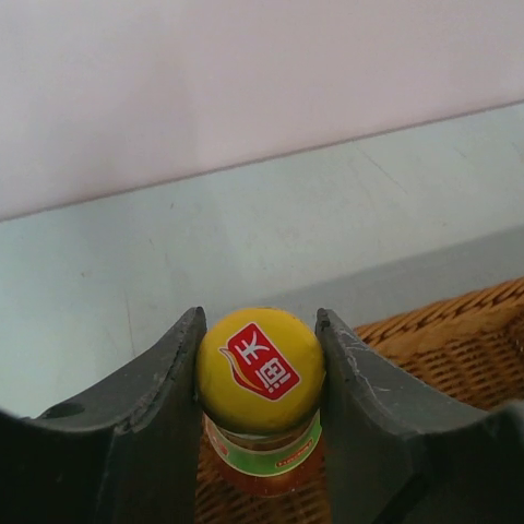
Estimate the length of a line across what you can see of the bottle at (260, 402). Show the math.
Actual span ≈ 2.8 cm
Edges: (201, 402), (318, 402)
Apparent span = 318 − 201 = 117 px
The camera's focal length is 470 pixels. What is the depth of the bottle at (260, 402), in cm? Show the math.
Depth = focal length × actual span / apparent span = 470 × 2.8 / 117 = 11.2 cm
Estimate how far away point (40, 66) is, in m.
0.293
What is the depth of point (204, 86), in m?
0.348
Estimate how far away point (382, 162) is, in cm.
43.8
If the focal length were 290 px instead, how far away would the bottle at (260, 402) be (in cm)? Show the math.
Depth = focal length × actual span / apparent span = 290 × 2.8 / 117 = 6.9 cm
